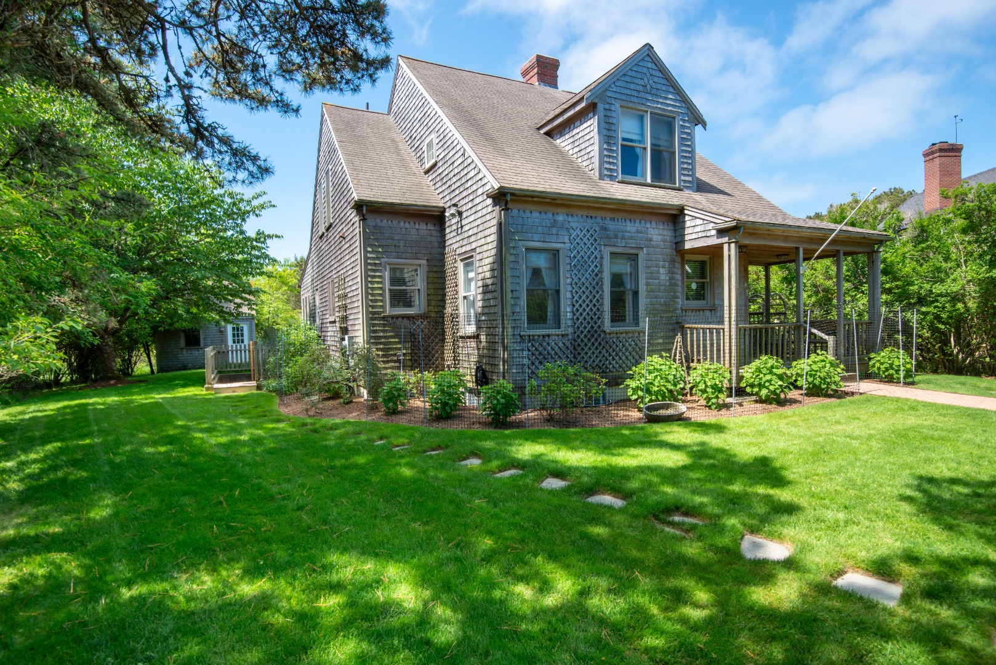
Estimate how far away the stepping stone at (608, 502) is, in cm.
410.5
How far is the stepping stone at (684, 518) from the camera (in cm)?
370.1
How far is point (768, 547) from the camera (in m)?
3.193
